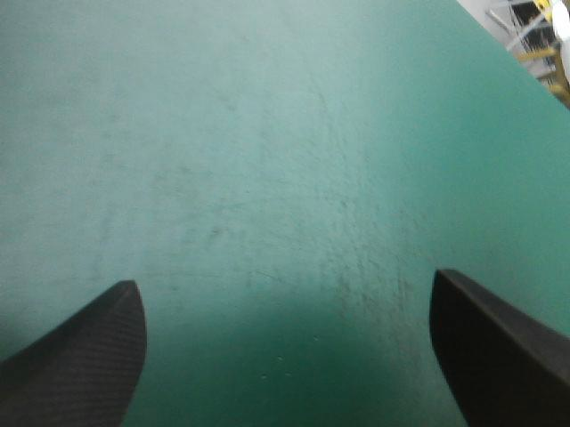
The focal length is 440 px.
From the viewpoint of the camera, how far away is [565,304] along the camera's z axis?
0.565 metres

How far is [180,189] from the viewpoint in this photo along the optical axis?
0.755ft

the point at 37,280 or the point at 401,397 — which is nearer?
the point at 37,280

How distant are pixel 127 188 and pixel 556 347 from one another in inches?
7.18

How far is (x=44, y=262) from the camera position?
7.04 inches

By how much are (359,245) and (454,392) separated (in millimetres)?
211

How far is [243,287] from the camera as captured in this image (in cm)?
24.0

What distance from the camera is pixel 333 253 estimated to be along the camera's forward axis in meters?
0.297

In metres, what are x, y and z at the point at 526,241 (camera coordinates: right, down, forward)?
(0.296, 0.061, 0.537)

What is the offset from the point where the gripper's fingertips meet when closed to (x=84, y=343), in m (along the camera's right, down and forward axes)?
(-0.040, -0.001, -0.032)

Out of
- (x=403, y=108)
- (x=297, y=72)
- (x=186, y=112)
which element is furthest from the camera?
(x=403, y=108)

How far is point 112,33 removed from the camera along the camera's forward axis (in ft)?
0.748

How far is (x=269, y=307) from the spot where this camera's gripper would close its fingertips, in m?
0.134

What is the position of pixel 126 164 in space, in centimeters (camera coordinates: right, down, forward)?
(-7.5, -1.3, 21.4)

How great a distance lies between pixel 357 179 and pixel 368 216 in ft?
0.098

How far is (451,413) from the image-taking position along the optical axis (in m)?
0.339

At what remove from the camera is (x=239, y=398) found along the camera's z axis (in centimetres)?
22.1

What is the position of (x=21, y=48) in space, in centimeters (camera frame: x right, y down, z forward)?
(-11.4, -6.3, 19.5)

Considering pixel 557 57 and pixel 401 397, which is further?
pixel 557 57

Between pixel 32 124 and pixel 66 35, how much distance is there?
0.050 m

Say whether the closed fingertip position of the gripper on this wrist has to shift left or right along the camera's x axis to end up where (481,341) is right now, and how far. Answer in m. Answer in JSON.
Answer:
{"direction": "right", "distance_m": 0.040}

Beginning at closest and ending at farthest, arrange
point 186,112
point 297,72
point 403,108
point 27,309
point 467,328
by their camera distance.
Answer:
point 467,328 < point 27,309 < point 186,112 < point 297,72 < point 403,108

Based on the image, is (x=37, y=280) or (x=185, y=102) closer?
(x=37, y=280)

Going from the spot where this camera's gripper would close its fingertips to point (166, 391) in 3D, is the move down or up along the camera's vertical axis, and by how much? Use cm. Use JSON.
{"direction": "down", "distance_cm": 5.8}

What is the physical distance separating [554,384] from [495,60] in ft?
2.200

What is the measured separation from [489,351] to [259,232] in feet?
0.582

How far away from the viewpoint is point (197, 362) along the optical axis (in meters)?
0.211
